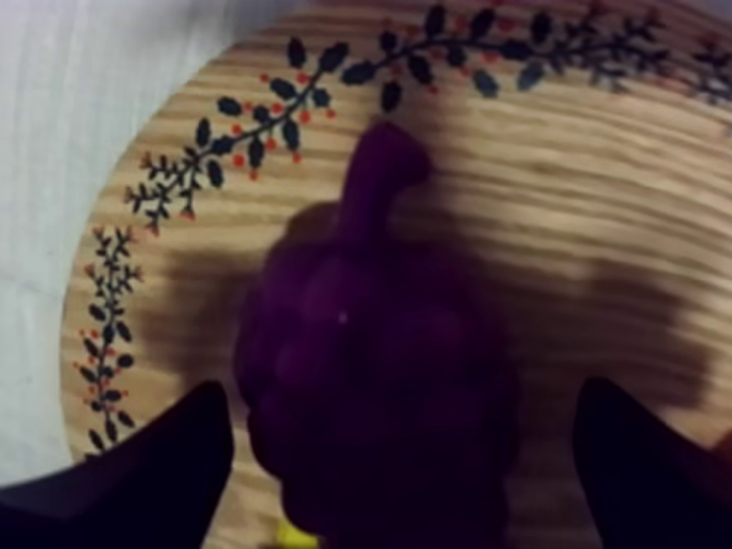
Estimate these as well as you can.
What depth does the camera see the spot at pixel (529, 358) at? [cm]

14.3 centimetres

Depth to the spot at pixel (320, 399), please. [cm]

10.2 centimetres

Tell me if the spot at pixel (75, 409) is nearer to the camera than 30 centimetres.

Yes

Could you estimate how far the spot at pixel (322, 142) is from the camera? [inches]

5.5 inches

